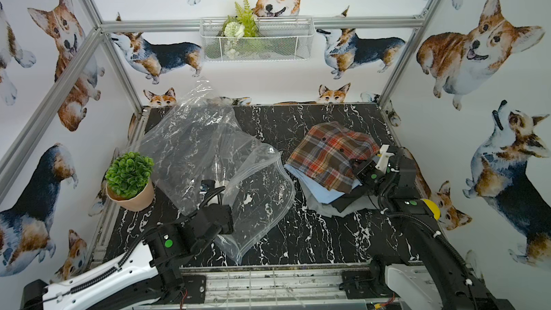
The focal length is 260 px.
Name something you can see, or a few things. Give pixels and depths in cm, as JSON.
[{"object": "artificial fern with white flower", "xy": [244, 24], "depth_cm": 83.3}, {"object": "green plant in beige pot", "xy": [129, 185], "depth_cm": 82.5}]
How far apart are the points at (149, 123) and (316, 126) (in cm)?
74.8
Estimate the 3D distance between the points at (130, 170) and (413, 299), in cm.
82.1
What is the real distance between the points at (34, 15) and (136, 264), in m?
0.676
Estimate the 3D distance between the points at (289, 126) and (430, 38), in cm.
63.2
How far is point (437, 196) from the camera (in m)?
0.935
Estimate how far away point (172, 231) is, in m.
0.547
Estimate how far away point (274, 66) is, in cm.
111.8
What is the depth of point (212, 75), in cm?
114.1
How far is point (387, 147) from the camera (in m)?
0.775
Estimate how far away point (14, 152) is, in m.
0.570
